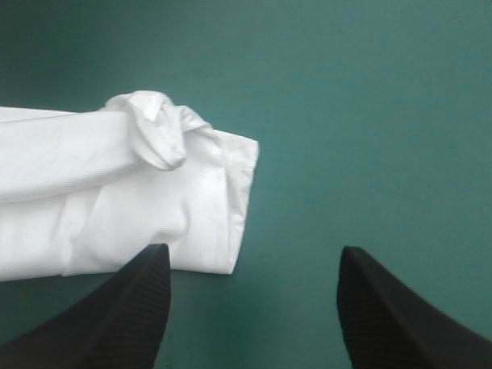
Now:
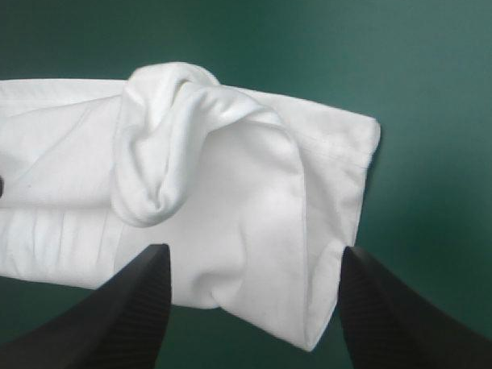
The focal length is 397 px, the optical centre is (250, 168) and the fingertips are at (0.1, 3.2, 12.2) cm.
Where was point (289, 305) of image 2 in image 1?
[218, 245]
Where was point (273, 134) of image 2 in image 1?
[209, 142]
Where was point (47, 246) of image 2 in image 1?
out of view
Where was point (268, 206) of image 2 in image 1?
[202, 187]
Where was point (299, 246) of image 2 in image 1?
[224, 209]
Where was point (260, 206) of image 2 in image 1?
[197, 187]
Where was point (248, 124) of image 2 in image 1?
[196, 134]
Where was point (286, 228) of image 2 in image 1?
[214, 199]
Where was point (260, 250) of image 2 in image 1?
[197, 213]
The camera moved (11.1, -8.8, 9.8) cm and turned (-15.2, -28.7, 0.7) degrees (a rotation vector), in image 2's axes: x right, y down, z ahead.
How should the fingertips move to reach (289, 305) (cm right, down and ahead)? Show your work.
Same point in image 1: (218, 245)
Lens distortion: small
With the camera's turn undone = (218, 245) rotated by (15.2, 28.7, -0.7) degrees = (428, 138)
Disparity in y = 138 − 305 = -167 px
Pixels from centre = 138 − 168 = -30 px
Depth = (focal length × move down − pixels from centre × move ahead) ÷ disparity = (397 × (-8.8) − (-30) × 9.8) ÷ (-167) = (-3493.6 − (-294)) ÷ (-167) = -3199.6 ÷ (-167) = 19.2 cm
Right of the camera = (x − centre x) × depth ÷ focal length = (289 − 250) × 19.2 ÷ 397 = 1.9 cm
Down from the camera = (y − centre y) × depth ÷ focal length = (305 − 168) × 19.2 ÷ 397 = 6.6 cm
Offset = (right, down, depth) − fingertips = (1.9, 6.6, 19.2) − (0.1, 3.2, 12.2) = (1.8, 3.4, 7.0) cm
Would the fingertips close on that exact spot? no
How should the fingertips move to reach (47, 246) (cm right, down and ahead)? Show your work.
Same point in image 1: out of view, so can't triangulate
Depth ≈ 27.8 cm
Right of the camera ≈ -14.1 cm
Down from the camera ≈ 5.3 cm
Offset = (right, down, depth) − fingertips = (-14.1, 5.3, 27.8) − (0.1, 3.2, 12.2) = (-14.2, 2.1, 15.6) cm
Would the fingertips close on that exact spot? no
